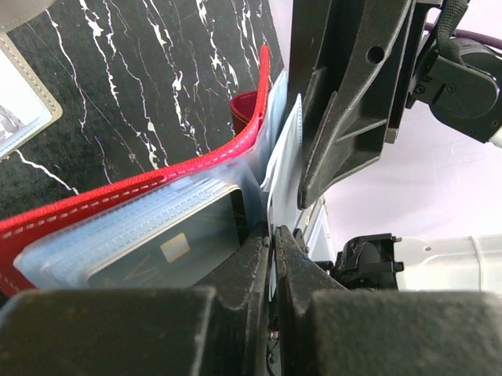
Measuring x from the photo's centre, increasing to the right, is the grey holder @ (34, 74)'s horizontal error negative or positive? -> negative
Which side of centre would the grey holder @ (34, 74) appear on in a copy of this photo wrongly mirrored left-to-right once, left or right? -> right
